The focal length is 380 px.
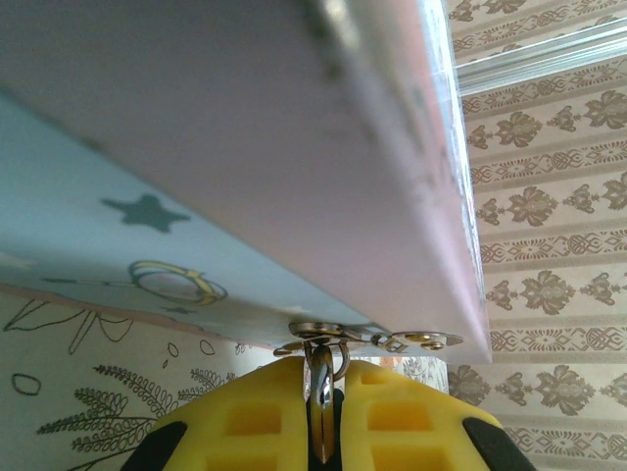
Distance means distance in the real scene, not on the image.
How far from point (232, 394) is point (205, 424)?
0.033ft

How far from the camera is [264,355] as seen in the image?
0.136 m

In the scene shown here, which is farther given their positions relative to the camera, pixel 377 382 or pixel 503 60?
pixel 503 60

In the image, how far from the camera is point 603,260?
566 millimetres

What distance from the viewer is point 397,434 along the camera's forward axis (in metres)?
0.060

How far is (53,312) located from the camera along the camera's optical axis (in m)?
0.072

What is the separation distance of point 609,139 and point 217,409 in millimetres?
742

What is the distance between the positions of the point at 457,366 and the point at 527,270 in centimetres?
19.1

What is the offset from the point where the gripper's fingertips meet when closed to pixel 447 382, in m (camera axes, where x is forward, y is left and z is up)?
(0.472, -0.192, -0.183)

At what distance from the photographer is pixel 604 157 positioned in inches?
23.52

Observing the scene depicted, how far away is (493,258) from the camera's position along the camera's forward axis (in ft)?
2.070

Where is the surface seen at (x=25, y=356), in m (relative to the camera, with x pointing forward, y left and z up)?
(0.067, 0.052, -0.021)

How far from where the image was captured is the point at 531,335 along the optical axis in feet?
1.911

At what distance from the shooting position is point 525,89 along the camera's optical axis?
2.206 feet

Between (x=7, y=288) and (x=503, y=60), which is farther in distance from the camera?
(x=503, y=60)

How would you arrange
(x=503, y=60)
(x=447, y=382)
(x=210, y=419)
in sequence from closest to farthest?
(x=210, y=419) < (x=447, y=382) < (x=503, y=60)

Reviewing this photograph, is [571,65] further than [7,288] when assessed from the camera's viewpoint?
Yes

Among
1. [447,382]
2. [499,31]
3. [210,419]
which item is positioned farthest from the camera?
[499,31]

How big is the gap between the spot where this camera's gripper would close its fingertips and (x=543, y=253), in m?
0.622

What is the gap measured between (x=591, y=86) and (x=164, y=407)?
78.4cm

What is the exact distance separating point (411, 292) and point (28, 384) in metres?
0.073

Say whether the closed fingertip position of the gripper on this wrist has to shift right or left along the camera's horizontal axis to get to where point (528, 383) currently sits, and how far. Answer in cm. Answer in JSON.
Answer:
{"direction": "right", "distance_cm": 31.7}

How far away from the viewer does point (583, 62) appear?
2.088ft

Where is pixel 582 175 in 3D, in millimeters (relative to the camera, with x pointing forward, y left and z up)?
(605, -425, 97)

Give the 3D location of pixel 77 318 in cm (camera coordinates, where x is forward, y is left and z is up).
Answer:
(7.7, 4.8, -1.7)

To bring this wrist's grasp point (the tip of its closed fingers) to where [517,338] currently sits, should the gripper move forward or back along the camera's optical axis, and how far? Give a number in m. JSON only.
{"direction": "forward", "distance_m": 0.495}
